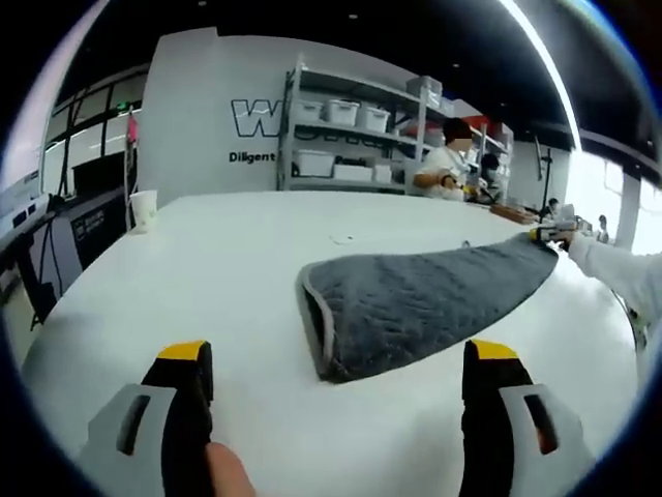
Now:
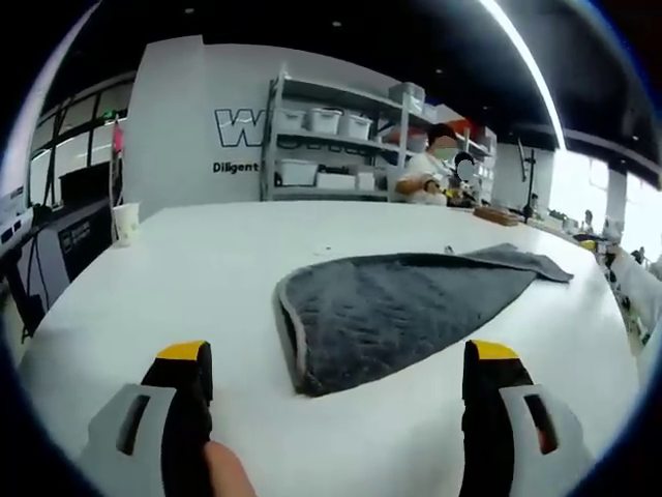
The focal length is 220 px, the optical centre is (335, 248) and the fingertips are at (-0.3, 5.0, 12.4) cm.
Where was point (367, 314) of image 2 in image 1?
[390, 303]
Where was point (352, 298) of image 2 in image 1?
[375, 287]
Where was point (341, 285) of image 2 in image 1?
[365, 273]
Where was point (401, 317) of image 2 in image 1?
[423, 307]
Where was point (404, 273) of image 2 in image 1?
[426, 265]
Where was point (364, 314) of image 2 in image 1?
[387, 303]
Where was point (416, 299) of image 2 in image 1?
[437, 291]
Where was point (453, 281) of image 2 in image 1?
[472, 274]
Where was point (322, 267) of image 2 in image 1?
[346, 256]
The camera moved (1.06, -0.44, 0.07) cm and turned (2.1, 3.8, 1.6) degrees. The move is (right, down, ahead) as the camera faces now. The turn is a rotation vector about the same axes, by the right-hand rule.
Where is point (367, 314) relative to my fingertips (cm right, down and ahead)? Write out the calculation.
Match in image 1: (390, 303)
Lens distortion: too large to triangulate
Depth by eye ≈ 20.8 cm
Right of the camera ≈ 3.2 cm
Down from the camera ≈ 6.5 cm
Offset = (right, down, depth) − fingertips = (3.2, 6.5, 20.8) − (-0.3, 5.0, 12.4) = (3.5, 1.5, 8.4) cm
Between the fingers? no
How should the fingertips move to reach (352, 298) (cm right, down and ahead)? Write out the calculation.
Match in image 1: (375, 287)
Lens distortion: small
With the camera's turn undone = (375, 287) rotated by (-2.1, -3.8, -1.6) degrees = (361, 294)
Parallax in x = 361 − 352 = 9 px, too small to triangulate
Depth by eye ≈ 23.2 cm
Right of the camera = (x − centre x) × depth ÷ focal length = (352 − 335) × 23.2 ÷ 220 = 1.8 cm
Down from the camera = (y − centre y) × depth ÷ focal length = (298 − 248) × 23.2 ÷ 220 = 5.3 cm
Offset = (right, down, depth) − fingertips = (1.8, 5.3, 23.2) − (-0.3, 5.0, 12.4) = (2.1, 0.3, 10.8) cm
Between the fingers? no
